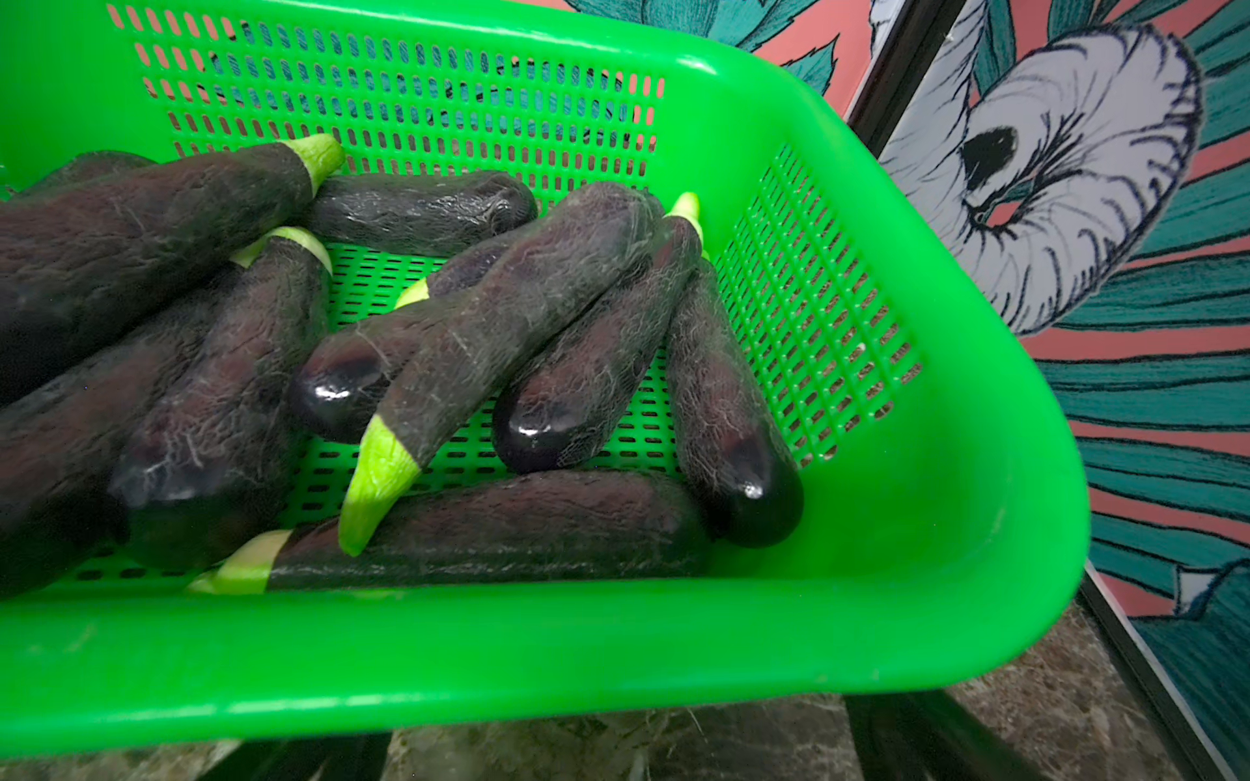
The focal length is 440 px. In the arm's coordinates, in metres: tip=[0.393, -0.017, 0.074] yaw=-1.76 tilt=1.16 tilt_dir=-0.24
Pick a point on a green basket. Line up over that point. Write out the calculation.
Green basket: pixel (349, 79)
Where the gripper would land: (622, 651)
Offset right in the picture ≈ -0.139 m
Offset up in the picture ≈ 0.225 m
Picture right, in the arm's axes = (cos(yaw), sin(yaw)) = (cos(-1.76), sin(-1.76)) = (-0.188, -0.982)
Picture up, in the arm's axes = (-sin(yaw), cos(yaw)) = (0.982, -0.188)
Move = offset right * picture right + offset up * picture up = -0.139 * (-0.188, -0.982) + 0.225 * (0.982, -0.188) = (0.247, 0.094) m
New position = tip + move = (0.393, -0.017) + (0.247, 0.094) = (0.640, 0.077) m
Distance to move = sqrt(0.247^2 + 0.094^2) = 0.264 m
Already lined up (within 0.02 m)? 0.264 >= 0.02, so no
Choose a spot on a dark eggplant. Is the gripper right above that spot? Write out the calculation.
Dark eggplant: pixel (736, 459)
Where the gripper would land: (622, 651)
Offset right in the picture ≈ 0.038 m
Offset up in the picture ≈ 0.055 m
Picture right, in the arm's axes = (cos(yaw), sin(yaw)) = (cos(-1.76), sin(-1.76)) = (-0.188, -0.982)
Picture up, in the arm's axes = (-sin(yaw), cos(yaw)) = (0.982, -0.188)
Move = offset right * picture right + offset up * picture up = 0.038 * (-0.188, -0.982) + 0.055 * (0.982, -0.188) = (0.047, -0.048) m
New position = tip + move = (0.393, -0.017) + (0.047, -0.048) = (0.440, -0.065) m
Distance to move = sqrt(0.047^2 + (-0.048)^2) = 0.067 m
Lined up (within 0.02 m)? 0.067 >= 0.02, so no
